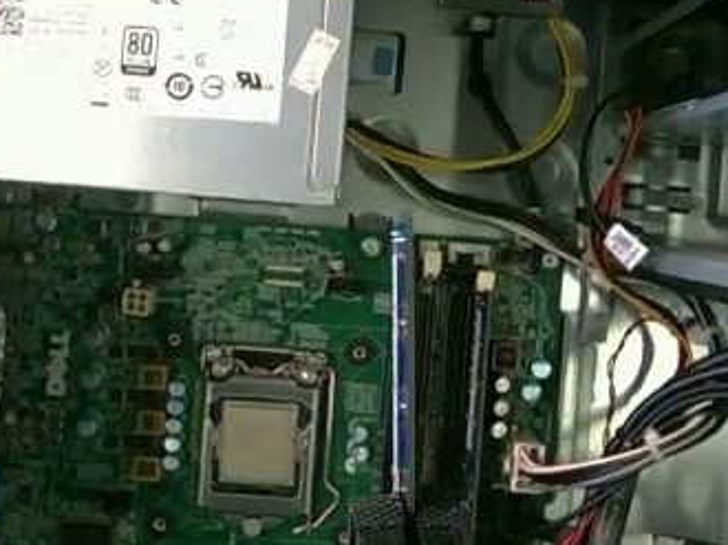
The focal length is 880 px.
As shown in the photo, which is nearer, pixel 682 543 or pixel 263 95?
pixel 263 95

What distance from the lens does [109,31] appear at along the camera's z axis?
20.9 centimetres

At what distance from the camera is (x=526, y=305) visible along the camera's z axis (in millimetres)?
358

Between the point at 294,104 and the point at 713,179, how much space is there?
222 mm

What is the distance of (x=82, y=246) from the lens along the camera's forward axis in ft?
1.160

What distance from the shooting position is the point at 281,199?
8.40 inches

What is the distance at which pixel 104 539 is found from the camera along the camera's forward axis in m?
0.359

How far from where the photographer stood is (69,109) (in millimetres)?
211

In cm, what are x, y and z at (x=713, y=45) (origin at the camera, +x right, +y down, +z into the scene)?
(10.9, -7.1, 26.8)

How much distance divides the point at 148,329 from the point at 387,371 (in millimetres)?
98

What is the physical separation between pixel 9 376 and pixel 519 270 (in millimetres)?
210

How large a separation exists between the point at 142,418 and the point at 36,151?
16.4cm

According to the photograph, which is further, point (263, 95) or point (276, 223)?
point (276, 223)

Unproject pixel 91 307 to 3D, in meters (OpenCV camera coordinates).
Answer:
(-0.110, 0.014, 0.354)

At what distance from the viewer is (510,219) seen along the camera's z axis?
353 millimetres

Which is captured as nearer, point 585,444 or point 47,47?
point 47,47

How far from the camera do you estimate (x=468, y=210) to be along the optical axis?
1.162 ft

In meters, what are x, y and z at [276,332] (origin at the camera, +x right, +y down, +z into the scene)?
(-0.035, 0.023, 0.357)

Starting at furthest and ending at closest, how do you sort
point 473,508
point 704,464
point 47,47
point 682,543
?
point 704,464 > point 473,508 > point 682,543 > point 47,47

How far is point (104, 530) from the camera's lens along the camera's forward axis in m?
0.359

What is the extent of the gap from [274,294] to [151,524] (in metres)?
0.104

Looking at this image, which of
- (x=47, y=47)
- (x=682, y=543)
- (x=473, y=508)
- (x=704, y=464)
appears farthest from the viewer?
(x=704, y=464)

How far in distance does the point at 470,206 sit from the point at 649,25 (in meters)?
0.097
